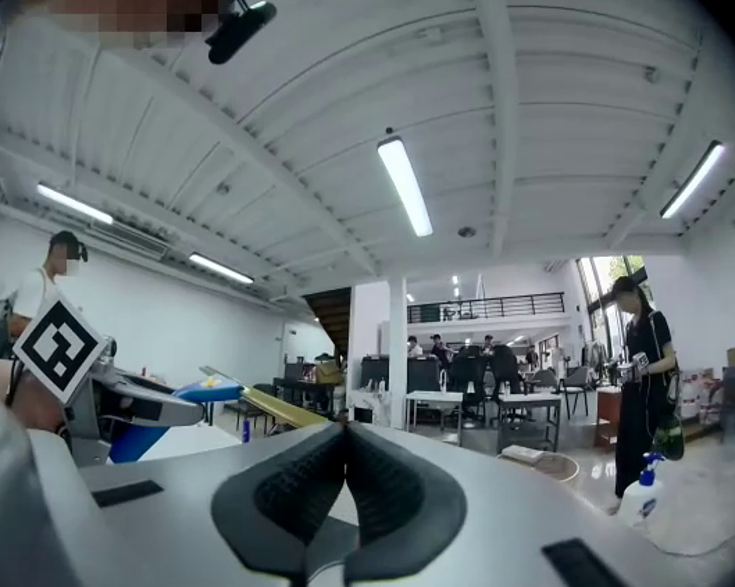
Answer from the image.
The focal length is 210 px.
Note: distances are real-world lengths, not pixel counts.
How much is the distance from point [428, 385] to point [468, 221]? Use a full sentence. Going straight from point [428, 385] to point [468, 221] covers 2.56m.
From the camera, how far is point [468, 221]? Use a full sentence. The distance between the lens and point [468, 221] is 2.79m.
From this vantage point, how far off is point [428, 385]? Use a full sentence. The scene depth at point [428, 385] is 3.21m.
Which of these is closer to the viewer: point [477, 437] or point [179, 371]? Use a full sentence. Depth-wise, of point [477, 437] and point [179, 371], the nearer is point [477, 437].
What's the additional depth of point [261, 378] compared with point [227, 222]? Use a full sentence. Point [261, 378] is farther from the camera than point [227, 222] by 2.25m.
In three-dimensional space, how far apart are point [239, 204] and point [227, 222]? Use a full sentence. Measured point to point, point [239, 204] and point [227, 222] are 0.51m apart.
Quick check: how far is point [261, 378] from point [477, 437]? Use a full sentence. The actual distance between point [261, 378] and point [477, 437] is close to 5.09m.
